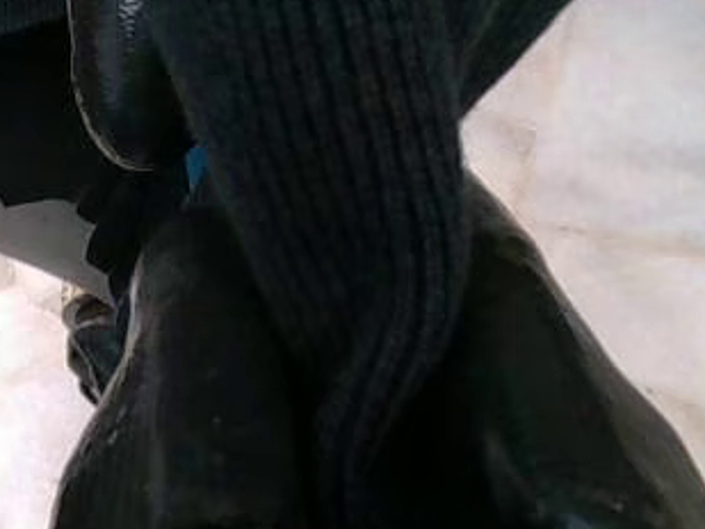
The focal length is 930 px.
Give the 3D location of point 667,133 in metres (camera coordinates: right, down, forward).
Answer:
(0.317, -0.132, 0.992)

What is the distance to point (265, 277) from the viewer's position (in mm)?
64

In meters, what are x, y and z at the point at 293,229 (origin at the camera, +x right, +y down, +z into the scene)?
(-0.004, -0.002, 0.062)

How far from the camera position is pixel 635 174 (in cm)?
96.8

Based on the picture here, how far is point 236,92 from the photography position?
0.061 meters

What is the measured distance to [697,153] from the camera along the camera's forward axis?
981mm

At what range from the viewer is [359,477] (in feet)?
0.208

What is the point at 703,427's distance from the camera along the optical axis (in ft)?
2.754

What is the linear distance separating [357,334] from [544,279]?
1.5 cm

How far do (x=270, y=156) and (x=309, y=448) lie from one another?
2.0 centimetres

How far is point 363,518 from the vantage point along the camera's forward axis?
6.4 cm

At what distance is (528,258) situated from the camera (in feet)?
0.231

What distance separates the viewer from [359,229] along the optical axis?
0.061m

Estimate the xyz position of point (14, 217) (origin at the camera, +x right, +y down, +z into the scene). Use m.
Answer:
(-0.102, -0.014, 0.271)
